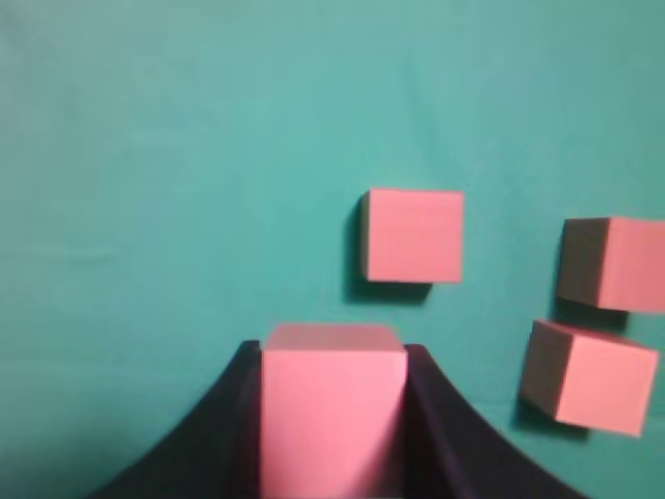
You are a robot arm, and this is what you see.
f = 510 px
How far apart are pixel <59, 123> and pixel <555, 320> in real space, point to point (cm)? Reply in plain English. About 20.1 cm apart.
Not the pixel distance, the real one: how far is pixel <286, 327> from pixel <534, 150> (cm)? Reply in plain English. Looks like 12.3 cm.
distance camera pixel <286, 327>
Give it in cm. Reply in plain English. That's 13.1 cm.
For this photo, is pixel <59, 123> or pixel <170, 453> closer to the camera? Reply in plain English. It looks like pixel <170, 453> is nearer.
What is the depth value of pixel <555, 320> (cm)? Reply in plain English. Somewhere near 19.9 cm.
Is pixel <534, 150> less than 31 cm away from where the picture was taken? Yes
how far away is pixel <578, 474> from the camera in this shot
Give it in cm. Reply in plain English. I'd say 20.4 cm.
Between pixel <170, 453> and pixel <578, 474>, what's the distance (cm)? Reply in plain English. About 18.9 cm.
